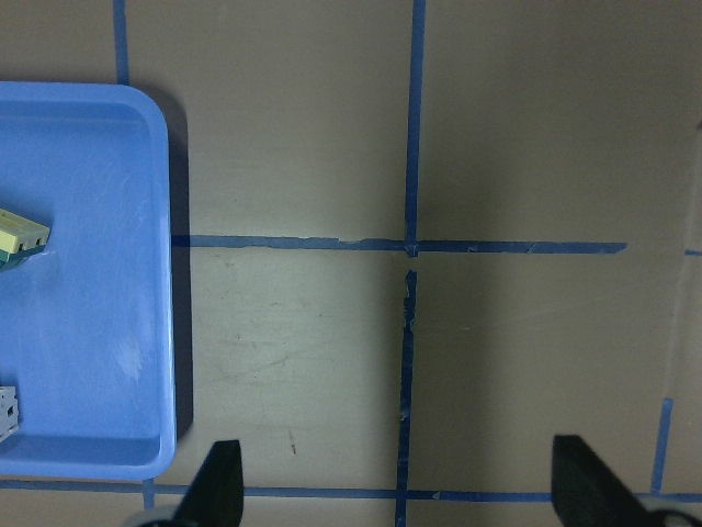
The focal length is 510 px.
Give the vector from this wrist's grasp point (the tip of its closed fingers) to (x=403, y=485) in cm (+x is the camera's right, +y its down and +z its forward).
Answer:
(3.3, 15.3, 32.0)

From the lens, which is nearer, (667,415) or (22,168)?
(22,168)

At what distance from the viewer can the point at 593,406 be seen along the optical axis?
465mm

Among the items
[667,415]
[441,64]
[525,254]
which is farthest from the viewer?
[667,415]

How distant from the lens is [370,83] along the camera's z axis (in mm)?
413

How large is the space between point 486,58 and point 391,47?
0.077 metres

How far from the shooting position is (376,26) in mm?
405

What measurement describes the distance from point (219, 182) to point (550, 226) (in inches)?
11.15

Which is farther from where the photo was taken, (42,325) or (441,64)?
(42,325)

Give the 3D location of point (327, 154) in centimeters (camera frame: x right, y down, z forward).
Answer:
(-2.4, -9.0, 42.3)

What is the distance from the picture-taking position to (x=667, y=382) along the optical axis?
460mm

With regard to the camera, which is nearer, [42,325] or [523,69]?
[523,69]

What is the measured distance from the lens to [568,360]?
45.6 cm

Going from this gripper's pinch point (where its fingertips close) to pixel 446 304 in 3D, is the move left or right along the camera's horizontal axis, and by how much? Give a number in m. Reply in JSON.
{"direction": "right", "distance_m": 0.068}

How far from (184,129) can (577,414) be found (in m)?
0.429

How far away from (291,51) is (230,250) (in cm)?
17.2

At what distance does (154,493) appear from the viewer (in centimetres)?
48.3

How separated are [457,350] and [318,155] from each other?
211mm

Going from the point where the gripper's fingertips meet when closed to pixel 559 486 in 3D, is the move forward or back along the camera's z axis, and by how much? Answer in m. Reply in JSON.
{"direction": "back", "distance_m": 0.020}

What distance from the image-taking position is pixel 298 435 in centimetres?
47.1

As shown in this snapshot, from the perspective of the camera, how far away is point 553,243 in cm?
43.7

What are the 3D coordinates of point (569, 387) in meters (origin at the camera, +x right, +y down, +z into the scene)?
(0.195, 0.113, 0.461)

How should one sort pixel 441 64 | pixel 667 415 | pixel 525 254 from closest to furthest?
pixel 441 64 < pixel 525 254 < pixel 667 415

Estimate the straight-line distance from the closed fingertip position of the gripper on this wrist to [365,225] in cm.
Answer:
28.8

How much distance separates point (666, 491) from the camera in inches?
18.95

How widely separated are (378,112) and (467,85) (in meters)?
0.075

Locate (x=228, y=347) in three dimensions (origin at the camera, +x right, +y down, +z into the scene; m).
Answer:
(-0.114, 0.076, 0.455)
